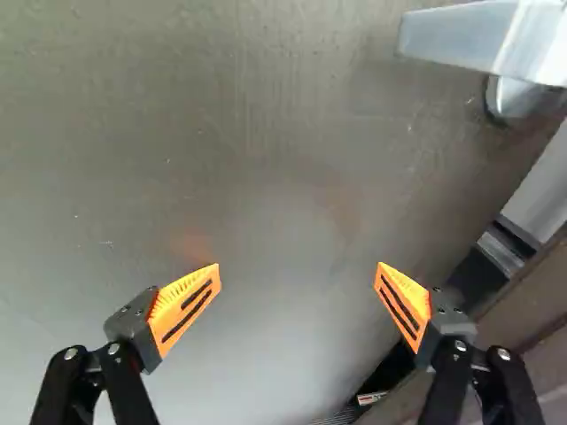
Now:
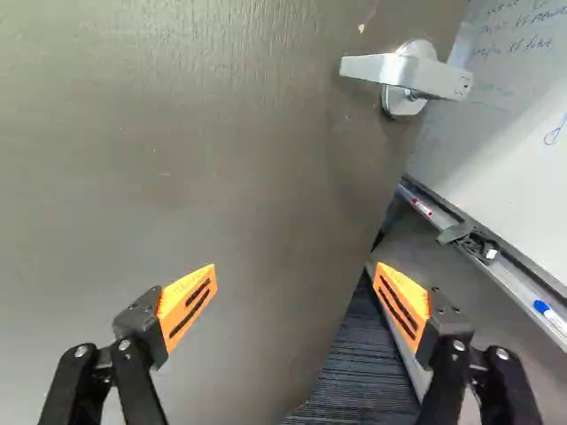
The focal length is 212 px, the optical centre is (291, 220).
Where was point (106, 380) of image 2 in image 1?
on the gripper
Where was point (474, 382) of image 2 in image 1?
on the gripper
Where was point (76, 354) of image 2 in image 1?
on the gripper
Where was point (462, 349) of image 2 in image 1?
on the gripper
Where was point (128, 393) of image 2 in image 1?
on the gripper
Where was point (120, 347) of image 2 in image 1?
on the gripper
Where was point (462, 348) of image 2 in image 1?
on the gripper
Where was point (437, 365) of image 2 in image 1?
on the gripper
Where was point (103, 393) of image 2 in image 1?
on the gripper
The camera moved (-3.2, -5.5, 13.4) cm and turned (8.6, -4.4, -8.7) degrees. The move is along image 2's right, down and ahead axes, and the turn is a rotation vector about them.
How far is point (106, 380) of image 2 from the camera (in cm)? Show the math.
In image 1: it moves with the camera, so can't triangulate
Estimated depth ≈ 10.1 cm
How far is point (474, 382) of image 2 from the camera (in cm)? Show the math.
In image 1: it moves with the camera, so can't triangulate
Estimated depth ≈ 10.3 cm
